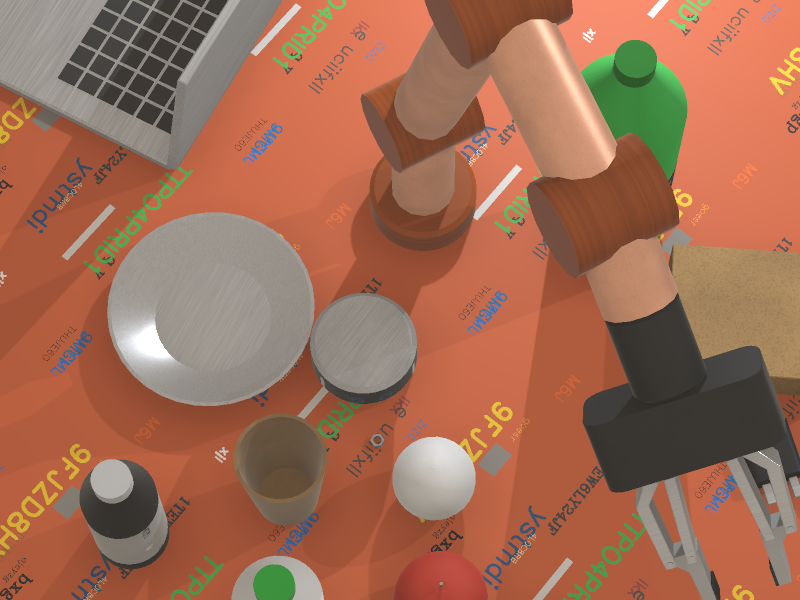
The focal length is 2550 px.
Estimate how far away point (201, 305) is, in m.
2.06
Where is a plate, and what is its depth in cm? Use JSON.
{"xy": [210, 309], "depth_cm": 206.1}
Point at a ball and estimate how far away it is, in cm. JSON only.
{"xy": [434, 478], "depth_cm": 194.6}
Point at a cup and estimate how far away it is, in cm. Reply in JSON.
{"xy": [281, 466], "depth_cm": 200.9}
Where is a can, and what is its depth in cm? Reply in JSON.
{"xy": [363, 348], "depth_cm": 201.5}
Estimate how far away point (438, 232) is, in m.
2.05
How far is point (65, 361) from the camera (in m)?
2.05
